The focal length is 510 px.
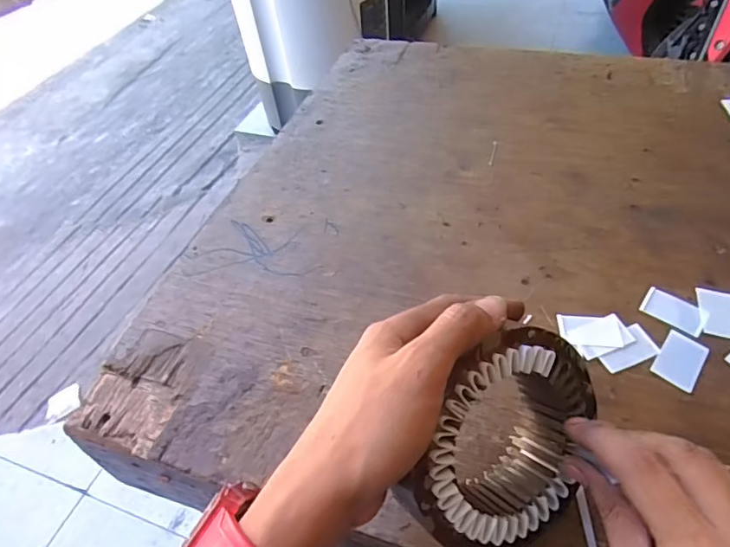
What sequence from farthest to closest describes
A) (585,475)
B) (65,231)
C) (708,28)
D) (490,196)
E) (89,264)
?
(65,231), (89,264), (708,28), (490,196), (585,475)

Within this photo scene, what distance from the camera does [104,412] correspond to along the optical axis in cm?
39.1

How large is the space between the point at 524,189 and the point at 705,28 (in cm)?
120.7

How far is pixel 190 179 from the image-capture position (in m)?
1.99

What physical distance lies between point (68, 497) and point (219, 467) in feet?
2.93

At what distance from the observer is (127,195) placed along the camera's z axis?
2.46 m

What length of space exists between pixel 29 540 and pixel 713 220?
1218 mm

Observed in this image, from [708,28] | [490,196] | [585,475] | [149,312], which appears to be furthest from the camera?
[708,28]

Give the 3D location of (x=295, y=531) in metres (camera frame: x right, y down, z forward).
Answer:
(-0.028, 0.105, 0.208)

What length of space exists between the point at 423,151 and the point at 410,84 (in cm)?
14.8

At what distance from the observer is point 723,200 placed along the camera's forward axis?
477mm

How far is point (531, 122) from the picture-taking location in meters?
0.59

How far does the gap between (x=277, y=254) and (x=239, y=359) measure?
0.12m

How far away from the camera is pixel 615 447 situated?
0.775 feet

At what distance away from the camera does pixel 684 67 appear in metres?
0.65

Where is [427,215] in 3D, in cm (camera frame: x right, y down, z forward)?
(6.1, -5.6, 49.7)

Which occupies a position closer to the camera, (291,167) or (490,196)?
(490,196)

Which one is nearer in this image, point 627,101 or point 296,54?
point 627,101

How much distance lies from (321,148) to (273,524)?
45.4 centimetres

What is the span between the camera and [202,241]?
49.5cm

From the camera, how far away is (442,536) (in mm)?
253

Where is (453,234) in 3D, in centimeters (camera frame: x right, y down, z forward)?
(8.2, -3.7, 47.7)

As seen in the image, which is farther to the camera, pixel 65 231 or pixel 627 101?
pixel 65 231
